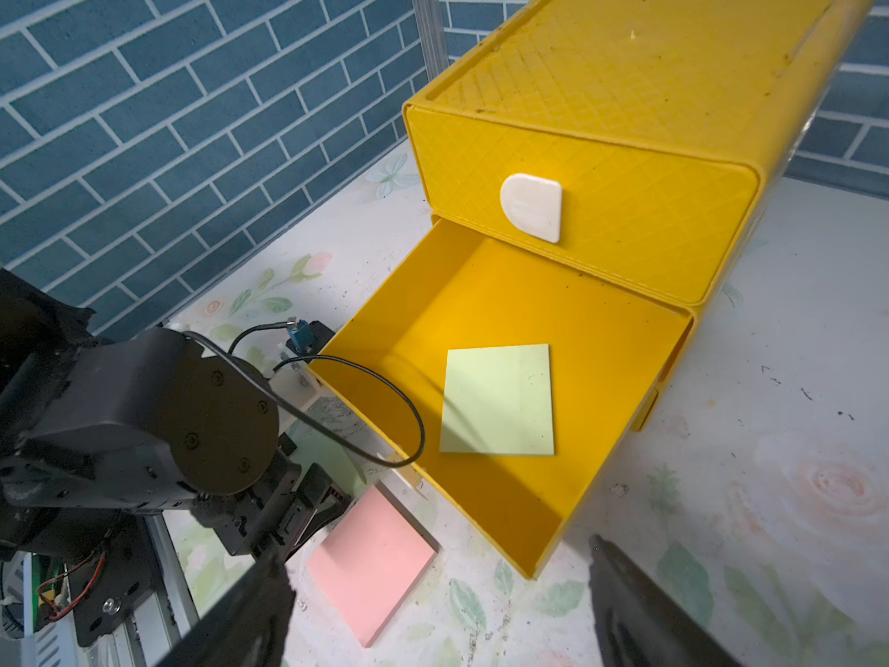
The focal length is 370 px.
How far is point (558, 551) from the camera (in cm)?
27.8
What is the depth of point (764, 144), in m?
0.139
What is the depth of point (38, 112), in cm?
42.1
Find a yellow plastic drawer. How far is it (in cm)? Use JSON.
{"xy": [474, 293], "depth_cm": 32.3}
